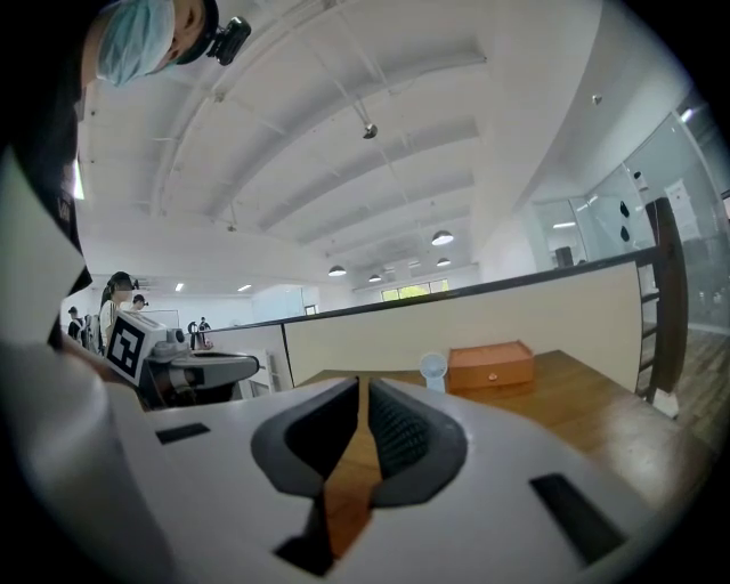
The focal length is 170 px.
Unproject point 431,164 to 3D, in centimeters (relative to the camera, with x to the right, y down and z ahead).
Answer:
(136.6, -271.3, 300.6)

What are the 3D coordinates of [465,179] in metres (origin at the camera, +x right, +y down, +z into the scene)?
(2.448, -2.814, 3.451)

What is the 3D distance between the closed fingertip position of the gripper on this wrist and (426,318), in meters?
0.567

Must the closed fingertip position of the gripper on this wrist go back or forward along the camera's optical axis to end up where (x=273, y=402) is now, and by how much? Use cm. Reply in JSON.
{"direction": "back", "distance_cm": 4.3}

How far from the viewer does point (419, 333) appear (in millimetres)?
632

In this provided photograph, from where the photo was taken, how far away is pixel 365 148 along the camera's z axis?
2601mm

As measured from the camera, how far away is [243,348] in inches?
46.36

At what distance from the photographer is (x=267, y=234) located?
428.8 centimetres

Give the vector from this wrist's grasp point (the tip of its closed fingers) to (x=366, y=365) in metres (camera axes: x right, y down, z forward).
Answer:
(0.006, 0.267, 0.618)

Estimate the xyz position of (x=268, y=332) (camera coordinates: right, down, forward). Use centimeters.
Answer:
(-64.3, 25.7, 102.0)

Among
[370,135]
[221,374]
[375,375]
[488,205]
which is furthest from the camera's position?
[488,205]

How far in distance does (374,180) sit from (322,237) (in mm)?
2354

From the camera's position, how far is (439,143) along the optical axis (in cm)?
241.7

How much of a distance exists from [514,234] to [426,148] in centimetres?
235.8

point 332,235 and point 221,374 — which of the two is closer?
point 221,374

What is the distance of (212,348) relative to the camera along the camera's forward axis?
1255 millimetres

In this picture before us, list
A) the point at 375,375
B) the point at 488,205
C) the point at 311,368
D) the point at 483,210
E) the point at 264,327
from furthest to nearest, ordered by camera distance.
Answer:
1. the point at 483,210
2. the point at 488,205
3. the point at 264,327
4. the point at 311,368
5. the point at 375,375

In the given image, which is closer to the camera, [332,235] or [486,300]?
[486,300]

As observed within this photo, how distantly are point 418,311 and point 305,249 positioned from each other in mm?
5470

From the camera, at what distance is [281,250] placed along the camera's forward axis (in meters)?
4.731

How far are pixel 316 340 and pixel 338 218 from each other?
4374mm

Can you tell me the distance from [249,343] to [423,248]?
19.052 feet

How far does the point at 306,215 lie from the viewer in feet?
13.399

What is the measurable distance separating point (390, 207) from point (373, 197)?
556mm

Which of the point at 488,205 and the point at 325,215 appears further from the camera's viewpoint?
the point at 325,215

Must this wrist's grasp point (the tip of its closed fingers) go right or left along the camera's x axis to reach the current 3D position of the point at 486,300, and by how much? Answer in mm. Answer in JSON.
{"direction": "right", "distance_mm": 427}

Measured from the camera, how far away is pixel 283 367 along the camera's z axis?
0.965m
